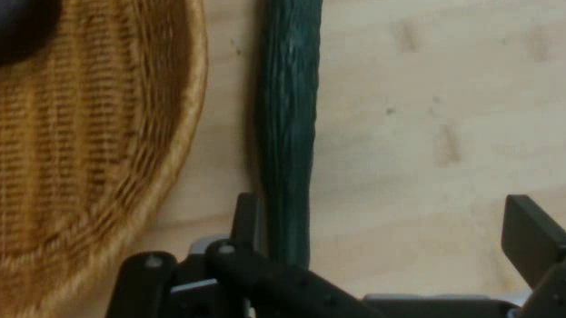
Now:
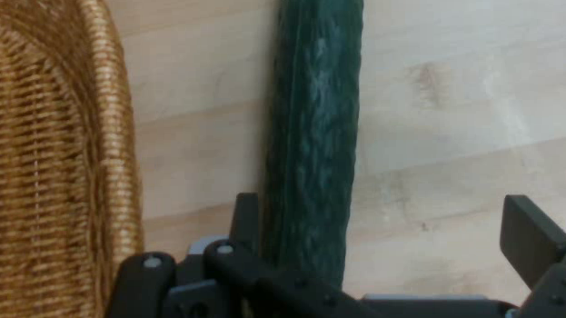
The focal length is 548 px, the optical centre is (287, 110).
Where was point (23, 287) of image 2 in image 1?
[83, 35]
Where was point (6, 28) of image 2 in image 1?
out of view
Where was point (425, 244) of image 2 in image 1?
[375, 3]
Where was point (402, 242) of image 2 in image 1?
[359, 3]
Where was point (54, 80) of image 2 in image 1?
out of view
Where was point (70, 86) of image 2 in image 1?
out of view
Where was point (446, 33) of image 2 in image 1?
out of view
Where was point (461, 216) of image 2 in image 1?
out of view
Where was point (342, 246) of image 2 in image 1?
out of view
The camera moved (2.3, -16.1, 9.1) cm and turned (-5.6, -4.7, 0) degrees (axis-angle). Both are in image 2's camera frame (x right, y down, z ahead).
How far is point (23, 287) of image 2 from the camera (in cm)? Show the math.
Match in image 1: (83, 35)
Lens distortion: small
Corrected for the turn = (83, 35) rotated by (5.6, 4.7, 0) degrees = (130, -18)
Parallax in y = -18 − 287 = -305 px
Pixels from centre = -18 − 110 = -128 px
Depth = (focal length × move down − pixels from centre × move ahead) / parallax = (548 × (-16.1) − (-128) × 9.1) / (-305) = (-8822.8 − (-1164.8)) / (-305) = -7658 / (-305) = 25.1 cm
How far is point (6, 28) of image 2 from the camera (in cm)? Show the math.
Match in image 1: out of view, so can't triangulate
Estimated depth ≈ 29.0 cm
